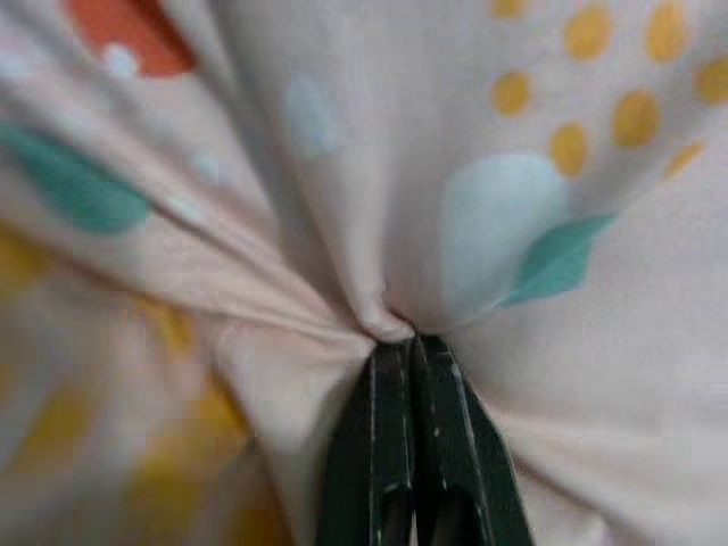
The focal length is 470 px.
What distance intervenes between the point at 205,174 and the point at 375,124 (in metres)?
0.03

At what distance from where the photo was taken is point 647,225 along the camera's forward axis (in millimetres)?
78

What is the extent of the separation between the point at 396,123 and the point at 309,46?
0.053 feet

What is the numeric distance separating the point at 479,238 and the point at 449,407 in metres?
0.03

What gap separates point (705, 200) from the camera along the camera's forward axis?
7.3 centimetres

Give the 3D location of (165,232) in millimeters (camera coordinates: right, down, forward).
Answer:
(-36, -7, 82)

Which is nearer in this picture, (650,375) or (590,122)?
(590,122)

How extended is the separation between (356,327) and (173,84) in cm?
5.5

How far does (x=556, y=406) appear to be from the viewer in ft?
0.30

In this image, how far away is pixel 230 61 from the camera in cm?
6.7

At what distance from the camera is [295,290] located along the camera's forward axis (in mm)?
93

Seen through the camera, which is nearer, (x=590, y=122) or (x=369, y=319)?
(x=590, y=122)

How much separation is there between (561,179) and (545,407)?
0.158 feet

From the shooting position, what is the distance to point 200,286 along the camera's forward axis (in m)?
0.09

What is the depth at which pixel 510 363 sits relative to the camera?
0.09 meters

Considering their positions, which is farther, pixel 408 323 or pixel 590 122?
pixel 408 323

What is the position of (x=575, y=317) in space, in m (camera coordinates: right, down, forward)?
(0.039, 0.009, 0.086)

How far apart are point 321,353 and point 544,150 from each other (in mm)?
56

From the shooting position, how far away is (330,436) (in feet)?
0.28

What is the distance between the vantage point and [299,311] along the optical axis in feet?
0.31

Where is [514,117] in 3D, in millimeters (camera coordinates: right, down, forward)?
(21, -22, 66)
